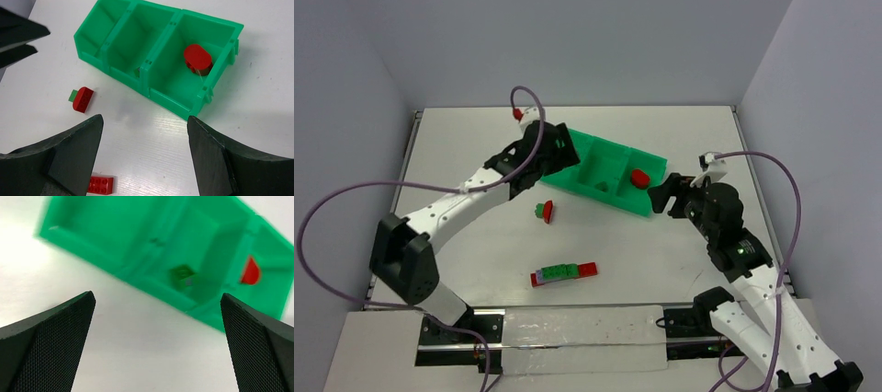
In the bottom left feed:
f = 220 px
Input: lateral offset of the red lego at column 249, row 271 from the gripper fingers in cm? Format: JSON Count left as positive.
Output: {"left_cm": -14.7}
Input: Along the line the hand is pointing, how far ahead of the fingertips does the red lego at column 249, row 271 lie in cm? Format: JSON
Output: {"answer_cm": 15.8}
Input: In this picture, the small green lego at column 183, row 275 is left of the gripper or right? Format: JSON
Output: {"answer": "right"}
